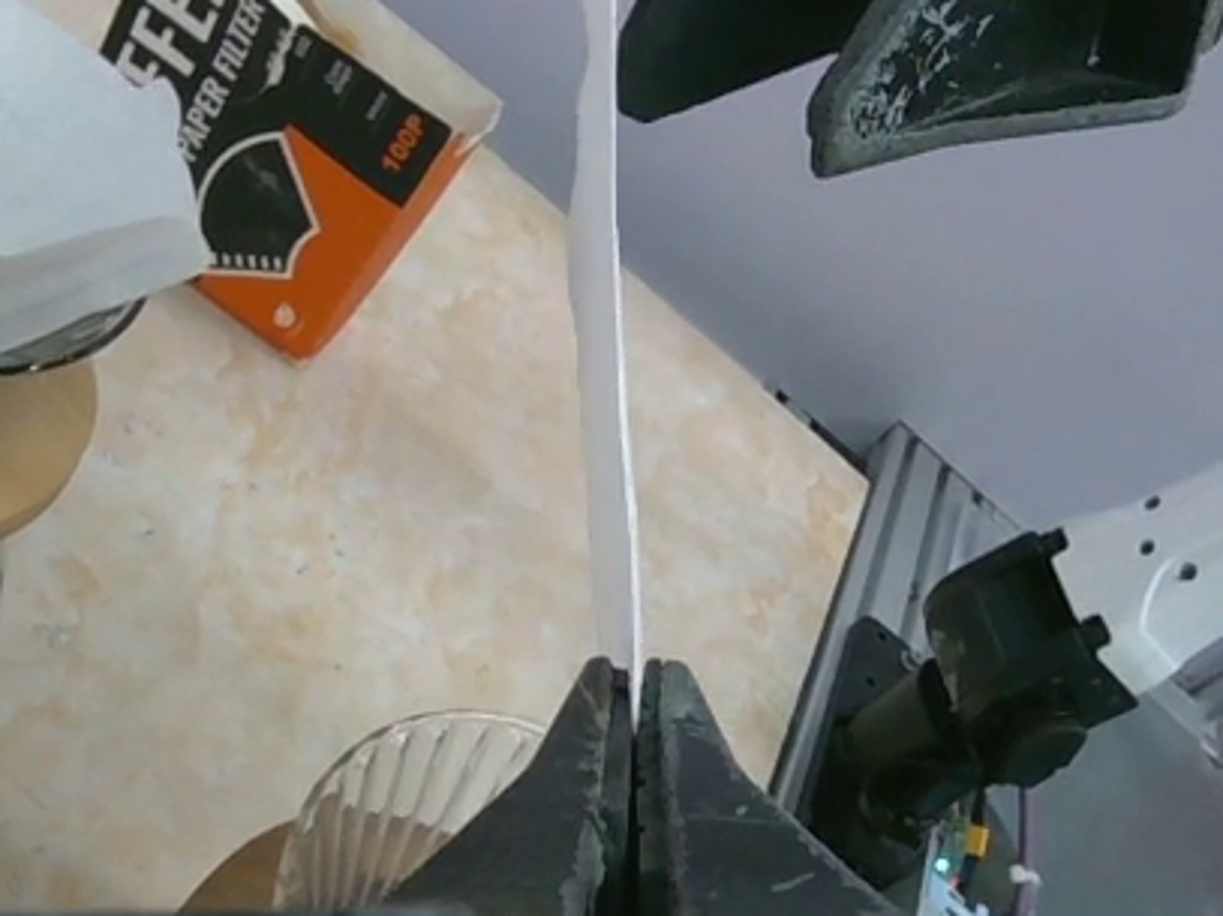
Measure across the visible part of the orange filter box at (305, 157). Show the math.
Actual span ≈ 13.9 cm
Opposite edges: (114, 15), (411, 235)
Apparent span = sqrt((411 - 114)^2 + (235 - 15)^2) = 370 px
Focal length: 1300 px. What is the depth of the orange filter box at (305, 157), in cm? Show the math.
Depth = focal length * actual span / apparent span = 1300 * 13.9 / 370 = 48.8 cm
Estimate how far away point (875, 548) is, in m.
0.768
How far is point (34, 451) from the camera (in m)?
0.337
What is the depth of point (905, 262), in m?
0.823
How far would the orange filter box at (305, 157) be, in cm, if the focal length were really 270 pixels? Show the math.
Depth = focal length * actual span / apparent span = 270 * 13.9 / 370 = 10.1 cm
